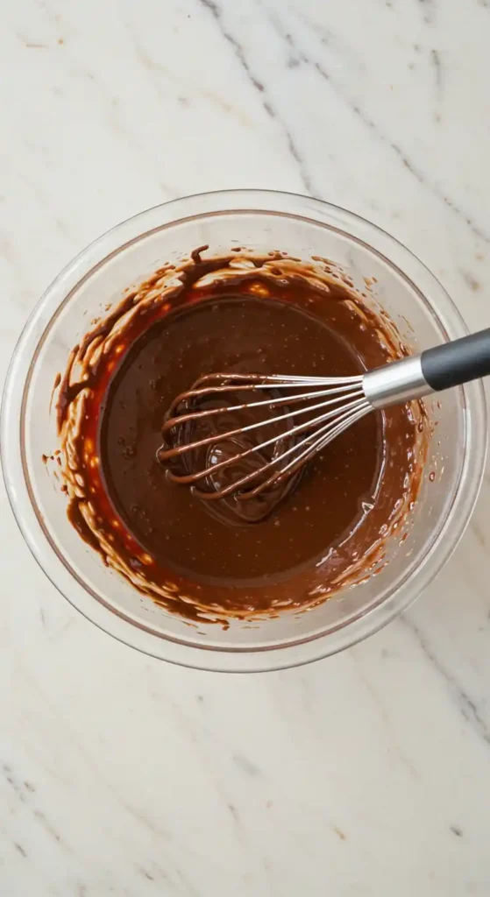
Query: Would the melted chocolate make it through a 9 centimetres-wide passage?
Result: No.
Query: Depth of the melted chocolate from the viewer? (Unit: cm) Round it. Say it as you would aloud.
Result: Sixty centimetres.
